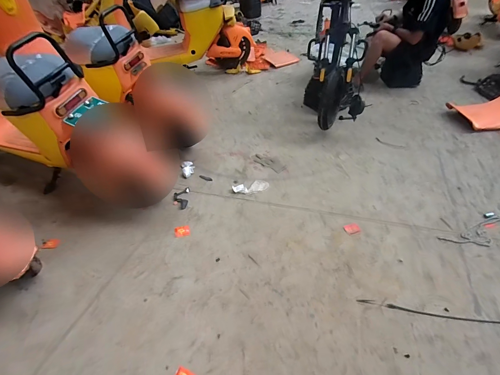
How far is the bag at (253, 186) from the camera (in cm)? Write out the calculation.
Edge pixels: (233, 192), (269, 183)
Actual size ≈ 20.3 cm
Size in the image = √((269 - 233)² + (192 - 183)²) = 37 px
Focal length ≈ 260 px
Distance = focal length × actual size / size in the image = 260 × 20.3 / 37 = 142.6 cm
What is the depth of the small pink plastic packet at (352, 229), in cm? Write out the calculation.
Edge pixels: (344, 230), (359, 227)
Actual size ≈ 7.1 cm
Size in the image = √((359 - 344)² + (230 - 227)²) = 15 px
Distance = focal length × actual size / size in the image = 260 × 7.1 / 15 = 123.1 cm
